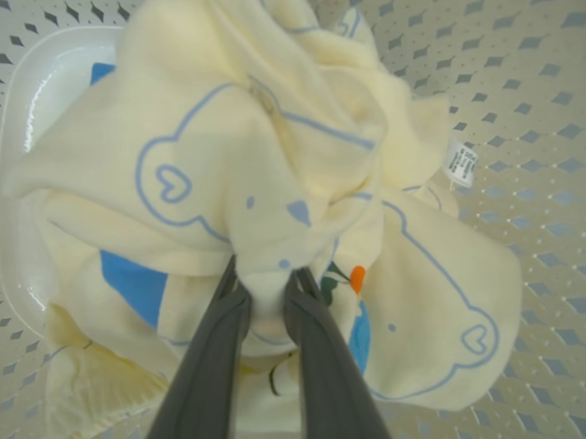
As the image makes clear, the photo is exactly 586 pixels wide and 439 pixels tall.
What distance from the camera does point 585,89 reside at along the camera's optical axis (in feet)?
0.67

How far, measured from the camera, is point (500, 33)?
0.19 m

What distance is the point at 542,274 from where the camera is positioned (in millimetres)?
229

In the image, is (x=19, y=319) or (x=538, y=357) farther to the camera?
(x=538, y=357)

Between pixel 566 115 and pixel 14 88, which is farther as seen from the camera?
pixel 566 115

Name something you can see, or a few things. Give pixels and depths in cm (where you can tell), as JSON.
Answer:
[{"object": "perforated plastic basket", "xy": [551, 121], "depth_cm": 20.6}, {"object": "clothes", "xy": [246, 153]}]

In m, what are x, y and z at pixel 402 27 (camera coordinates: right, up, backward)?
(0.064, 0.113, -0.177)

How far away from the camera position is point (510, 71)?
0.19 m

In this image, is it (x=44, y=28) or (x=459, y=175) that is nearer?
(x=44, y=28)

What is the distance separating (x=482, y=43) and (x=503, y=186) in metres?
0.09

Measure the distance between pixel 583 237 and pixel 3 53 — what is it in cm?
37.6

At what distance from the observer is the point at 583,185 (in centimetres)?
22.1

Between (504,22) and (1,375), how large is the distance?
39.2cm

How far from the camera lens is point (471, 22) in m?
0.18

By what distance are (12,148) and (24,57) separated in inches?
1.92

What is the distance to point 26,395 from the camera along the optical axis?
18.2cm

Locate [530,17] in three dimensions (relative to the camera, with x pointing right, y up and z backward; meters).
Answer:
(0.148, 0.126, -0.187)

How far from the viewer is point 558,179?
0.709 feet
